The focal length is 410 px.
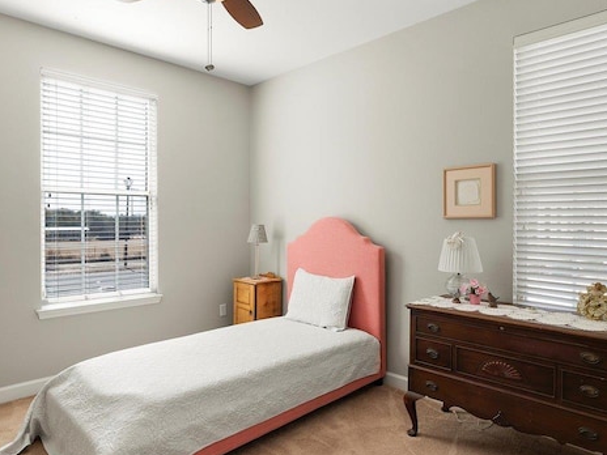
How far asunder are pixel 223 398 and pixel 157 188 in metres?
2.29

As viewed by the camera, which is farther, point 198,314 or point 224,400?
point 198,314

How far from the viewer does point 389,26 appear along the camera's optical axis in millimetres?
3180

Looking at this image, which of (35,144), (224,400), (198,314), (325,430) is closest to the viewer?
(224,400)

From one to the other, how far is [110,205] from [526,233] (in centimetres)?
330

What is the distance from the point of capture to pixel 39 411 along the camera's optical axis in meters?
2.40

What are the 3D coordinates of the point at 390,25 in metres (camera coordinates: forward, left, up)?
(3.16, -0.67, 1.56)

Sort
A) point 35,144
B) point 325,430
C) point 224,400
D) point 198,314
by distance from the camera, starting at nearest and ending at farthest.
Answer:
1. point 224,400
2. point 325,430
3. point 35,144
4. point 198,314

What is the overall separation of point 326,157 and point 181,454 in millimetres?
2636

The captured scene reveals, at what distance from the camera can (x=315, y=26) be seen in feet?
10.4

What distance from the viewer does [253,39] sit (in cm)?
341

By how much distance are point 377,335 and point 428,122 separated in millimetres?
1687

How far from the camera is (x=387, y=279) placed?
3.34 metres

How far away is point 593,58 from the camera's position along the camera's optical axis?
91.6 inches

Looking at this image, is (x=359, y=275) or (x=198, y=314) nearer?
(x=359, y=275)

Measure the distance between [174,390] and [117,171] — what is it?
231 cm

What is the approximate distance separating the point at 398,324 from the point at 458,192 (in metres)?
1.15

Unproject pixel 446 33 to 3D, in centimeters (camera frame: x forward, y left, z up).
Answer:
(295, -104, 141)

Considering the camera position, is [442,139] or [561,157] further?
[442,139]

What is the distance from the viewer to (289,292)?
4.08 m

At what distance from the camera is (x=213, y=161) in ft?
14.1

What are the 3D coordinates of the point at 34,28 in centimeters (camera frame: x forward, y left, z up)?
(318, 205, 153)

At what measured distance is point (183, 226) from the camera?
4.06 m
